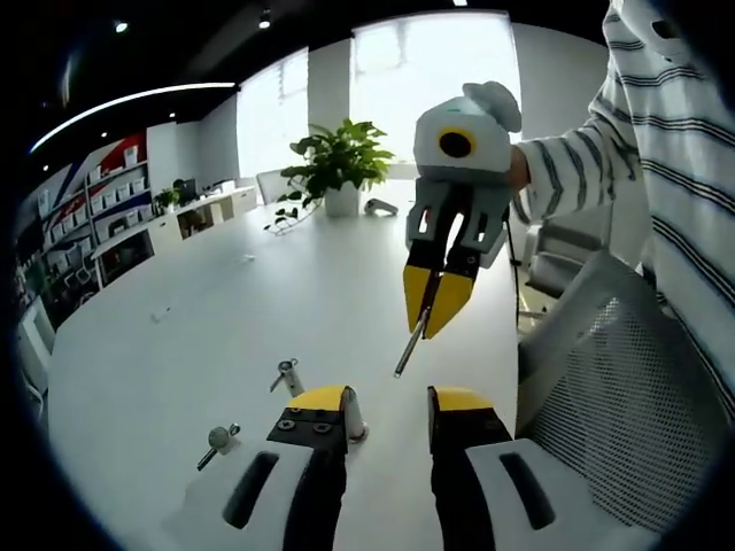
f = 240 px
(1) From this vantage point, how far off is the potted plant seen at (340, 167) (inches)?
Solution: 29.3
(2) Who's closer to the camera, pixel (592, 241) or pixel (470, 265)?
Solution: pixel (470, 265)
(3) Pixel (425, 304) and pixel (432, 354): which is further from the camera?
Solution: pixel (432, 354)
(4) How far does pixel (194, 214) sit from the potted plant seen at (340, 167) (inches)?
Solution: 132.3
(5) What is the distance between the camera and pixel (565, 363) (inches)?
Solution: 8.1
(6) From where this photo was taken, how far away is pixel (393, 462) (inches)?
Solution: 6.4
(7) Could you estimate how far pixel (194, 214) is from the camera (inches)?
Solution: 105.8
